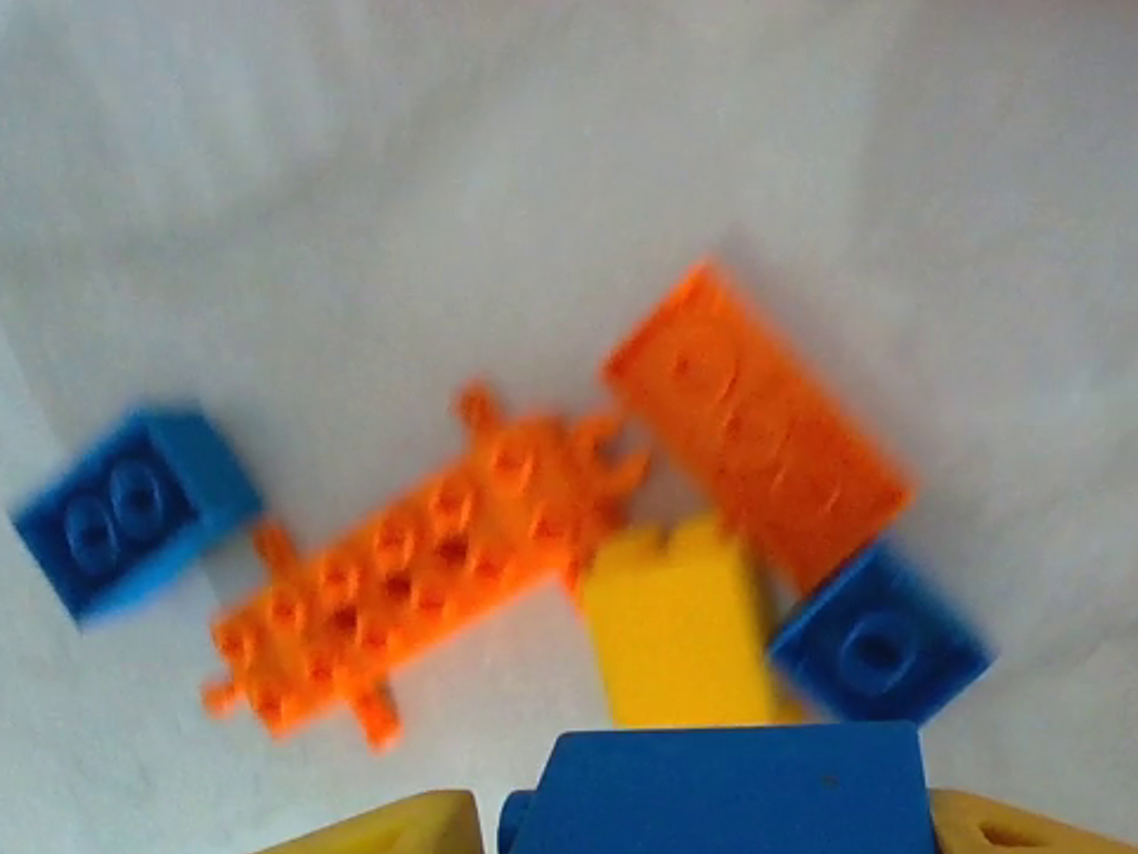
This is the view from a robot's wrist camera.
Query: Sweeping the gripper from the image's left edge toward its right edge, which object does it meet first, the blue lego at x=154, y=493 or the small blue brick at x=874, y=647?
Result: The blue lego
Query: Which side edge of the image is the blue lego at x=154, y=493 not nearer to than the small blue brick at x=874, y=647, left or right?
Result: Right
